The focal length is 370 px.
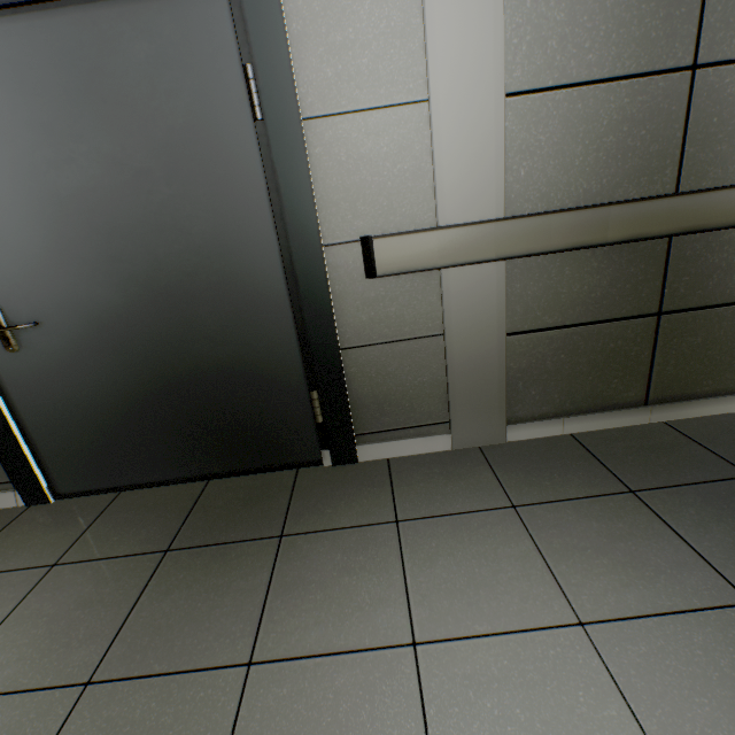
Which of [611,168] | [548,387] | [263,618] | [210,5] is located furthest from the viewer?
[548,387]

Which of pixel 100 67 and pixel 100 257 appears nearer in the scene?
pixel 100 67

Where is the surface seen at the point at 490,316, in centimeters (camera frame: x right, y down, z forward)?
(59, -24, 176)

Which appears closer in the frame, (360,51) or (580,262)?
(360,51)

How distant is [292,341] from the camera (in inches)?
70.0

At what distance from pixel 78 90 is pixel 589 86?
2.01 metres

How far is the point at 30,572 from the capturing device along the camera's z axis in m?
1.58

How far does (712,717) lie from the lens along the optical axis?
34.0 inches

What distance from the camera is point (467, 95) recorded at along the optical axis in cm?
145

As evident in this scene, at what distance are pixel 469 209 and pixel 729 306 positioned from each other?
55.4 inches

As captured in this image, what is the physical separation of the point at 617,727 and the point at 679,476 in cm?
112

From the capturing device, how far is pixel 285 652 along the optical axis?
113 centimetres

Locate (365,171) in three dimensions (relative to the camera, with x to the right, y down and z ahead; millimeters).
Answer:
(-7, -828, 1554)

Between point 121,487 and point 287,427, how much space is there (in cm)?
101

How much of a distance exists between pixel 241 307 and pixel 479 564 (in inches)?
57.2

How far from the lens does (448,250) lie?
162cm

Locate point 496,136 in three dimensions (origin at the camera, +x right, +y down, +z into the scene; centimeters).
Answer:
(53, -95, 150)

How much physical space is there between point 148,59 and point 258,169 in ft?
1.73

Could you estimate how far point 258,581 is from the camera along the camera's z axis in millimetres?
1380

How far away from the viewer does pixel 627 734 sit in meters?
0.85

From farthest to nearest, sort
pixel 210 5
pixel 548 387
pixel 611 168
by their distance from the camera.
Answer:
pixel 548 387 > pixel 611 168 > pixel 210 5

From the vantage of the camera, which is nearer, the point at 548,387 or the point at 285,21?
the point at 285,21

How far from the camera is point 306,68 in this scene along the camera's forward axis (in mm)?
1426
